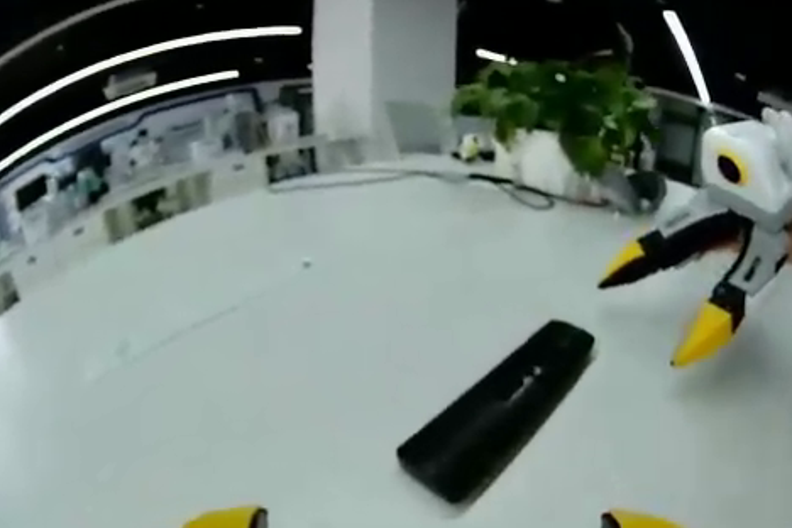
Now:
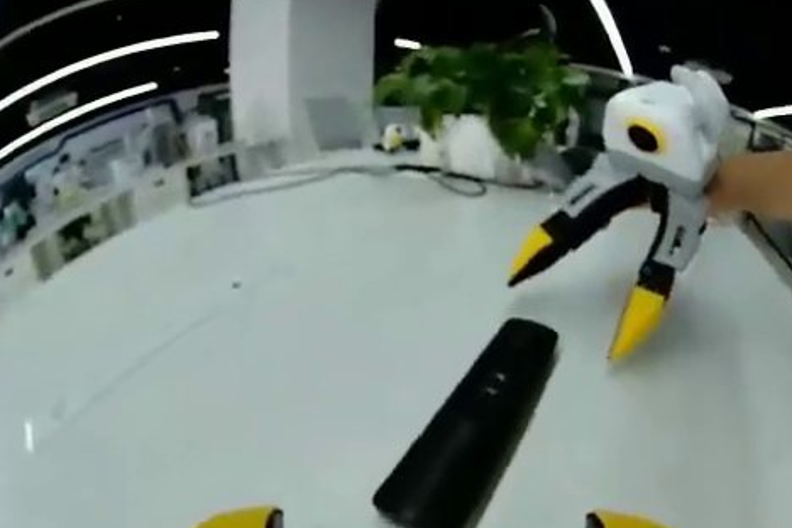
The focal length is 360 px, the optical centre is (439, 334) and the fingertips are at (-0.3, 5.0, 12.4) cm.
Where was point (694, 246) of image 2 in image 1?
[769, 276]
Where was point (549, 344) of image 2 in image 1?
[585, 346]
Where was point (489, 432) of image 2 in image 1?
[515, 413]
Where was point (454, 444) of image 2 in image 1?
[481, 416]
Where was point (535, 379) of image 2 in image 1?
[567, 376]
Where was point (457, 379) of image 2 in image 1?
[493, 366]
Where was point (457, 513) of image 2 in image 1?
[472, 477]
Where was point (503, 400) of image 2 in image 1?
[534, 388]
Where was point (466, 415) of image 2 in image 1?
[496, 395]
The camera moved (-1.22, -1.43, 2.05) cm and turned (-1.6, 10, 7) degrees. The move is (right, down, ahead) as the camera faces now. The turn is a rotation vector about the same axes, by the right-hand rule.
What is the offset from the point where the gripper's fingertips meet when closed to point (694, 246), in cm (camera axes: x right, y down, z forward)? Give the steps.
In image 1: (769, 276)
Lens distortion: too large to triangulate
Depth by eye: about 19.3 cm
Right of the camera: about 17.3 cm
Down from the camera: about -6.0 cm
Offset = (right, down, depth) - fingertips = (17.3, -6.0, 19.3) - (-0.3, 5.0, 12.4) = (17.6, -11.0, 6.9) cm
If I closed now, would that point be between the fingertips? no
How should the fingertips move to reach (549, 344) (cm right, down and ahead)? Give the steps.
In image 1: (585, 346)
Lens distortion: too large to triangulate
Depth by eye: about 21.9 cm
Right of the camera: about 6.9 cm
Down from the camera: about 0.6 cm
Offset = (right, down, depth) - fingertips = (6.9, 0.6, 21.9) - (-0.3, 5.0, 12.4) = (7.2, -4.4, 9.5) cm
If I closed now, would that point be between the fingertips? no
